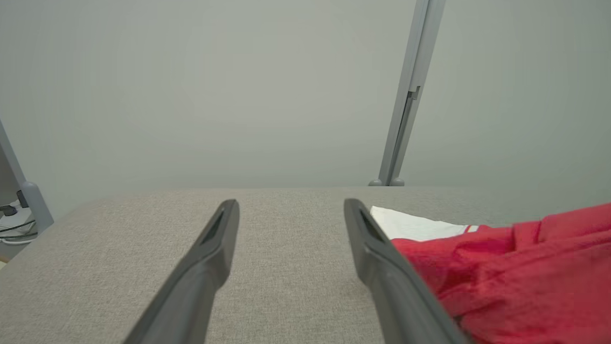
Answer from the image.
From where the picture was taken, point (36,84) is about 57 centimetres away.
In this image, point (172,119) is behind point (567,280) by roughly 48 centimetres.
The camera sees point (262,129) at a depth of 69 centimetres.
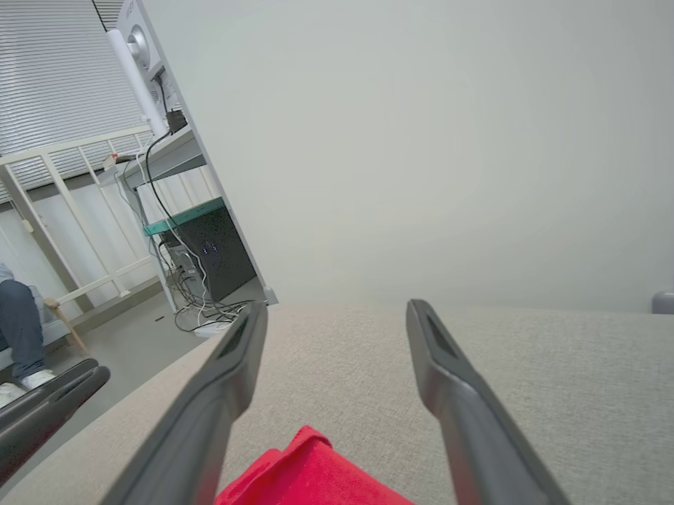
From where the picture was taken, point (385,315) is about 46 centimetres away.
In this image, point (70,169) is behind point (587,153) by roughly 189 centimetres.
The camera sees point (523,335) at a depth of 32 centimetres.
